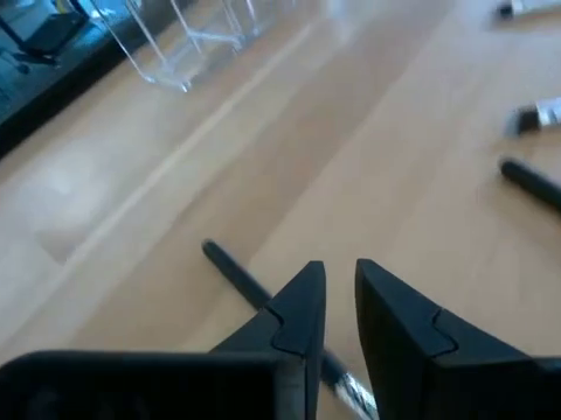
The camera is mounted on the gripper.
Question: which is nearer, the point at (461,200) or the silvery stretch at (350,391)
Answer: The silvery stretch at (350,391) is closer.

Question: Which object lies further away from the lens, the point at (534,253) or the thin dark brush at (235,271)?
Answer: The thin dark brush at (235,271) is the more distant one.

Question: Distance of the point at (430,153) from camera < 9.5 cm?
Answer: no

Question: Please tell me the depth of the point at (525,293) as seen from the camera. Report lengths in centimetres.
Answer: About 11.5 cm from the camera.

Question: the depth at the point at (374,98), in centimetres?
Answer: I'd say 19.6 cm.

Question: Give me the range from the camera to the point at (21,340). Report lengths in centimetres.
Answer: Estimated at 17.0 cm.

